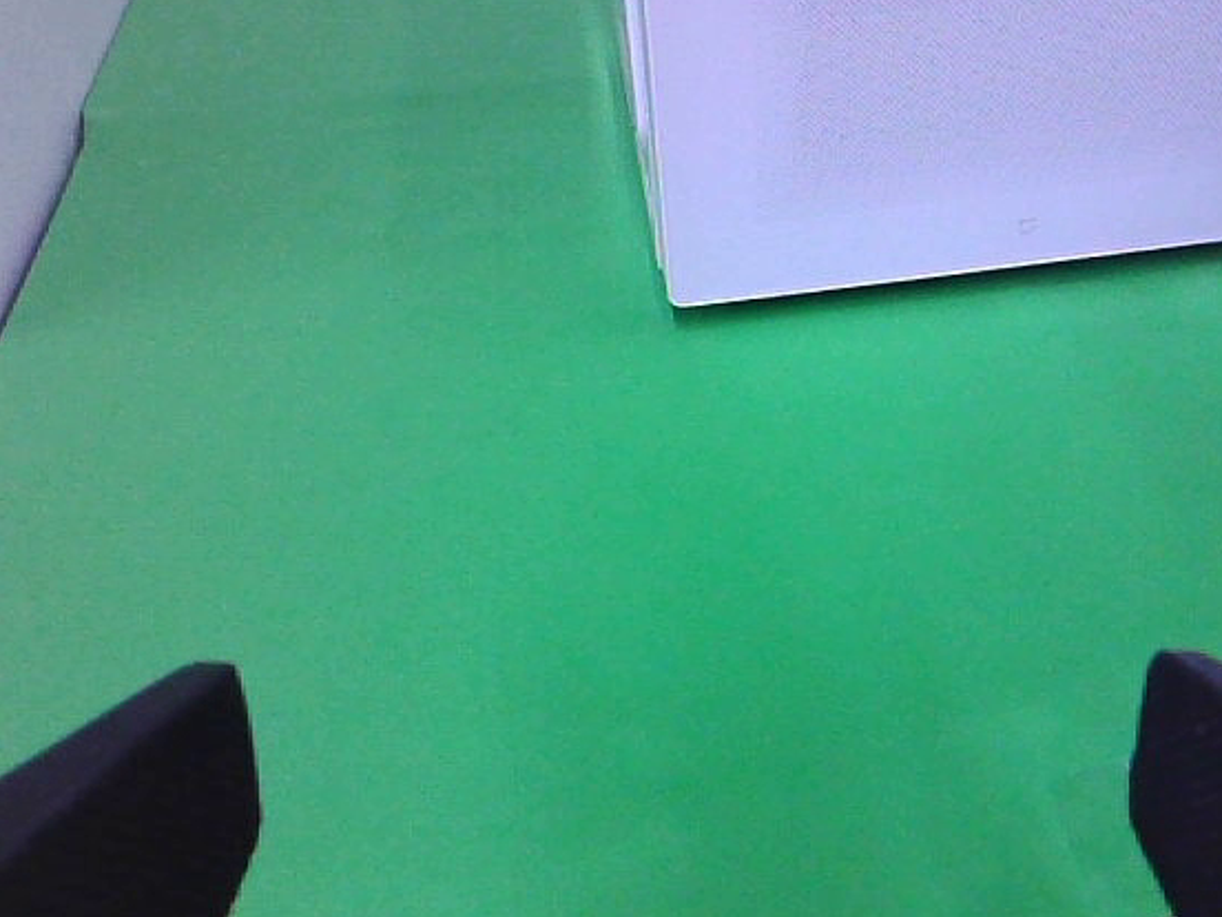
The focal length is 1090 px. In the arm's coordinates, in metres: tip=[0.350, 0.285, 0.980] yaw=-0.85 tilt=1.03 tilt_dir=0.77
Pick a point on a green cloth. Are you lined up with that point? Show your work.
Green cloth: pixel (691, 654)
Going straight down, the gripper lands: below the image
Error right in the image ≈ -0.017 m
Error up in the image ≈ 0.146 m
Image right, in the arm's axes = (cos(yaw), sin(yaw)) = (cos(-0.85), sin(-0.85)) = (0.660, -0.751)
Image up, in the arm's axes = (-sin(yaw), cos(yaw)) = (0.751, 0.660)
Move = error right × image right + error up × image up = -0.017 × (0.660, -0.751) + 0.146 × (0.751, 0.660) = (0.098, 0.109) m
New position = tip + move = (0.350, 0.285) + (0.098, 0.109) = (0.448, 0.394) m
Distance to move = √(0.098² + 0.109²) = 0.147 m
Lined up (within 0.02 m)? 0.147 ≥ 0.02, so no
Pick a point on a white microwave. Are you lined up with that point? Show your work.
White microwave: pixel (848, 125)
Going straight down, the gripper lands: below the image
Error right in the image ≈ 0.053 m
Error up in the image ≈ 0.335 m
Image right, in the arm's axes = (cos(yaw), sin(yaw)) = (cos(-0.85), sin(-0.85)) = (0.660, -0.751)
Image up, in the arm's axes = (-sin(yaw), cos(yaw)) = (0.751, 0.660)
Move = error right × image right + error up × image up = 0.053 × (0.660, -0.751) + 0.335 × (0.751, 0.660) = (0.287, 0.181) m
New position = tip + move = (0.350, 0.285) + (0.287, 0.181) = (0.637, 0.466) m
Distance to move = √(0.287² + 0.181²) = 0.339 m
Lined up (within 0.02 m)? 0.339 ≥ 0.02, so no
